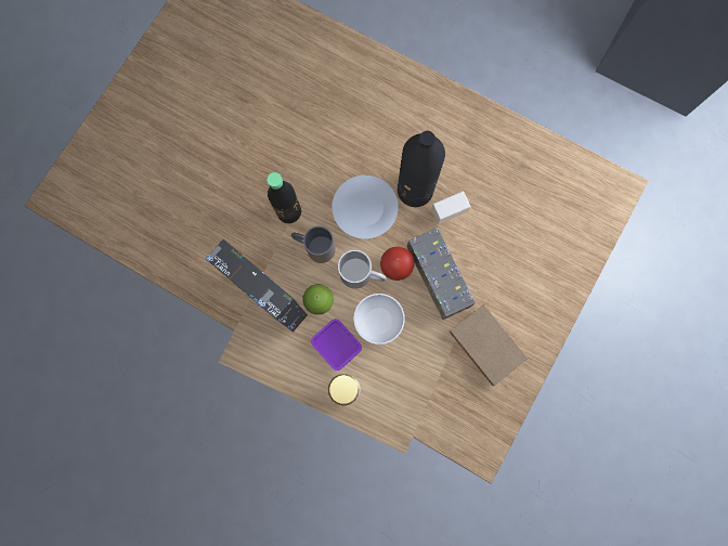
Estimate depth: the box at x=440, y=273.
4.5 ft
What depth does the camera see the surface at x=584, y=330 at?
7.0 ft
From this vantage point, how far off is the bottle at x=419, y=168?
4.0 ft
